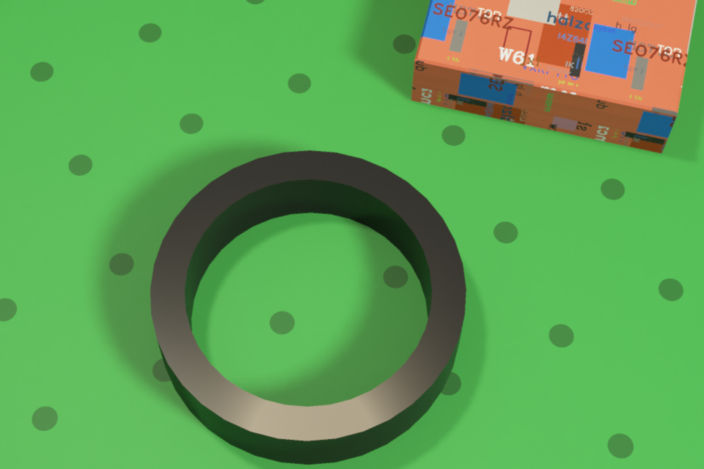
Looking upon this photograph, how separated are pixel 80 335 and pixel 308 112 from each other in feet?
0.359

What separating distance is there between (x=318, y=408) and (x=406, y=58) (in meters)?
0.142

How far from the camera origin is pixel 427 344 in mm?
457

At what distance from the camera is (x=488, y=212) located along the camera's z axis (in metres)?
0.503

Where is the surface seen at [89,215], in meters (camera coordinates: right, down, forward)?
(-0.087, -0.006, 0.502)

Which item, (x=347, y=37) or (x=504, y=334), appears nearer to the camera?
(x=504, y=334)

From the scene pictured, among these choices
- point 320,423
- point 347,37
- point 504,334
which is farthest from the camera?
point 347,37

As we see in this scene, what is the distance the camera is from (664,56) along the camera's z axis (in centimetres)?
49.8

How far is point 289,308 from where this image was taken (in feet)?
1.601

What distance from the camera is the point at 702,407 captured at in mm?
475

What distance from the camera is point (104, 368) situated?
0.479m

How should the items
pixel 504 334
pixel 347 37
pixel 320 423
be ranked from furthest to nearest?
pixel 347 37
pixel 504 334
pixel 320 423

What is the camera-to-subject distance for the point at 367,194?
18.91 inches

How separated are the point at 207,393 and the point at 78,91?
0.131 metres

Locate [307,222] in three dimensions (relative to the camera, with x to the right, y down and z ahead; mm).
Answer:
(-15, -4, 501)

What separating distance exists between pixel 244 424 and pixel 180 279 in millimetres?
51

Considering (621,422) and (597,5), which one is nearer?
(621,422)

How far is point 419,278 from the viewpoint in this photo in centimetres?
49.1

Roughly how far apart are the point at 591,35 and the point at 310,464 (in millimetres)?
169

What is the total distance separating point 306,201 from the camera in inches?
19.50

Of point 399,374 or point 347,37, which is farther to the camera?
point 347,37

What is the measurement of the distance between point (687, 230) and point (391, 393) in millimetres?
122

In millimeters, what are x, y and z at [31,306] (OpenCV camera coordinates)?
(-103, 23, 488)
